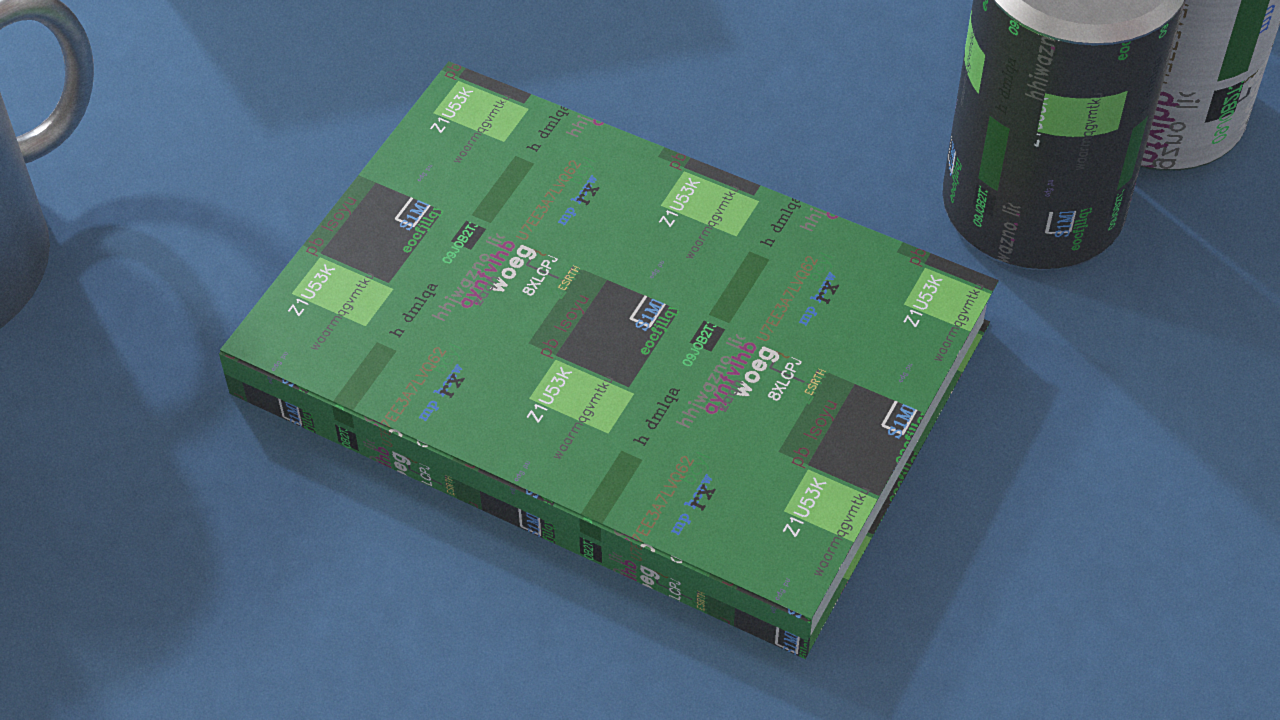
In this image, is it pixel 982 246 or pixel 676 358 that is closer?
pixel 676 358

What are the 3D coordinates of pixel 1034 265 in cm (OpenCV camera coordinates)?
(13.8, -3.3, 77.8)

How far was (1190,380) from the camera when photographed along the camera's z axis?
2.485 ft

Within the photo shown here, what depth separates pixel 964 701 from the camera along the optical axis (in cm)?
68.7

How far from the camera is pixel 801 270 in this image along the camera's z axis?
755 millimetres

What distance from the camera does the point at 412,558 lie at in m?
0.718

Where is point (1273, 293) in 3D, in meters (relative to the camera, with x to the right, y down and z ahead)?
(0.222, -0.023, 0.779)

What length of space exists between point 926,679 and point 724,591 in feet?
0.226

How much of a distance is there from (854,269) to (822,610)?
0.123m

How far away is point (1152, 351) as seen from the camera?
76.5 cm

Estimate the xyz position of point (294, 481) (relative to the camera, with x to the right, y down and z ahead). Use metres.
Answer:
(-0.114, 0.040, 0.735)

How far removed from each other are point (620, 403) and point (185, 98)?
0.228m

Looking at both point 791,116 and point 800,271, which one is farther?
point 791,116

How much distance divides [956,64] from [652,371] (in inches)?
7.82

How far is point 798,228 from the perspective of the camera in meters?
0.766

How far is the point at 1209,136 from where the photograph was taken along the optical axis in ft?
2.606

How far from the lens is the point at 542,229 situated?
76.6cm

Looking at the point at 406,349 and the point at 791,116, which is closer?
the point at 406,349

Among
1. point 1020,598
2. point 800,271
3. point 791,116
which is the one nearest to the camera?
point 1020,598

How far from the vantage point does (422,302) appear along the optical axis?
2.453ft

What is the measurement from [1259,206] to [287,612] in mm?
374

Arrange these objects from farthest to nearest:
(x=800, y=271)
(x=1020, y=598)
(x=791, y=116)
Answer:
(x=791, y=116), (x=800, y=271), (x=1020, y=598)

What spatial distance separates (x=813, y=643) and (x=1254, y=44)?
259 millimetres
